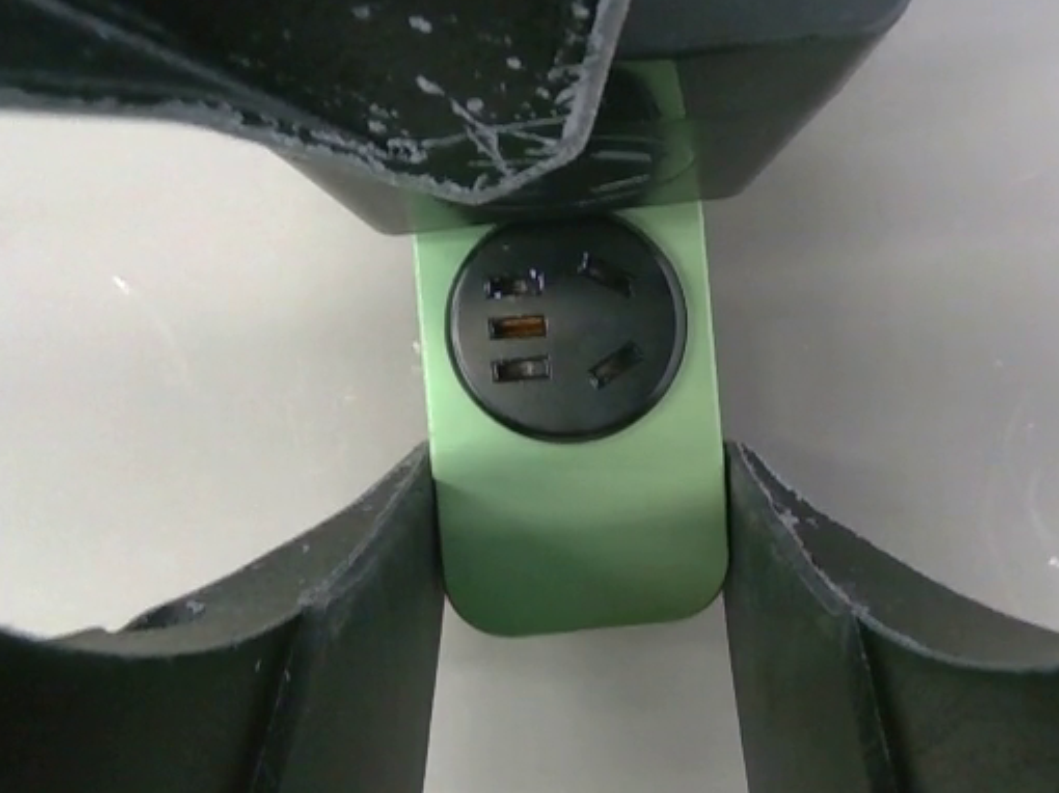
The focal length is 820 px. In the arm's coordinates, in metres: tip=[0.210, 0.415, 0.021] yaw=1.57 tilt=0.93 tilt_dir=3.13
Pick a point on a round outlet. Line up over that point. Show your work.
Round outlet: at (565, 308)
Spot straight below the gripper: (590, 465)
Error right in the picture ≈ -0.004 m
Error up in the picture ≈ 0.026 m
Picture right, in the arm's axes = (cos(yaw), sin(yaw)) = (cos(1.57), sin(1.57)) = (0.001, 1.000)
Picture up, in the arm's axes = (-sin(yaw), cos(yaw)) = (-1.000, 0.001)
Move = error right × picture right + error up × picture up = -0.004 × (0.001, 1.000) + 0.026 × (-1.000, 0.001) = (-0.026, -0.004) m
New position = tip + move = (0.210, 0.415) + (-0.026, -0.004) = (0.184, 0.411) m
Length of the move = √((-0.026)² + (-0.004)²) = 0.026 m
Lined up to begin with (within 0.02 m)? 0.026 ≥ 0.02, so no
